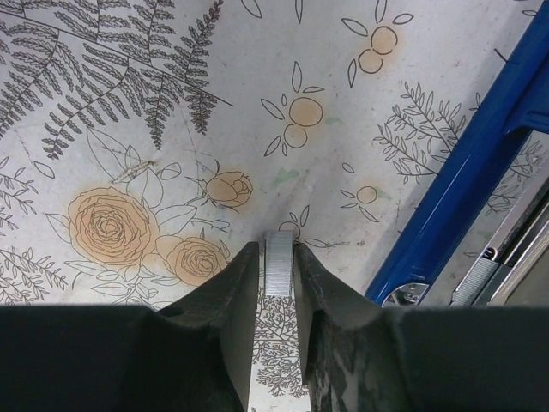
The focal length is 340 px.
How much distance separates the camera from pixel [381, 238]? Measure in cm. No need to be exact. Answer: Roughly 15 cm.
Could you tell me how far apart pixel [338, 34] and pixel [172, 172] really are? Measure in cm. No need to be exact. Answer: approx 8 cm
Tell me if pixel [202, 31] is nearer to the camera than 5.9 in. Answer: Yep.
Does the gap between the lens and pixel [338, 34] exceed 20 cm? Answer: Nope.
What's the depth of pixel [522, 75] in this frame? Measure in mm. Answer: Maybe 115 mm.
